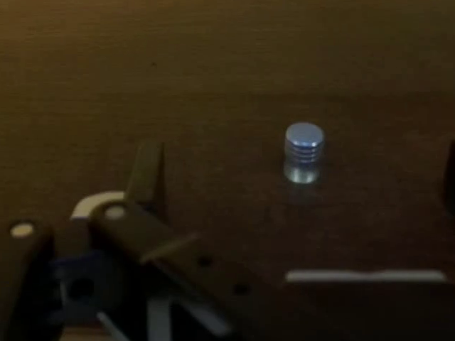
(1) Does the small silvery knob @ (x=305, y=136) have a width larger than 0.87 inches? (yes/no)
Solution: No
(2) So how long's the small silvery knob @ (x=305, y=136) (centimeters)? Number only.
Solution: 2.0
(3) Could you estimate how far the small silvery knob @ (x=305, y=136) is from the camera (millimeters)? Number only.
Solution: 166
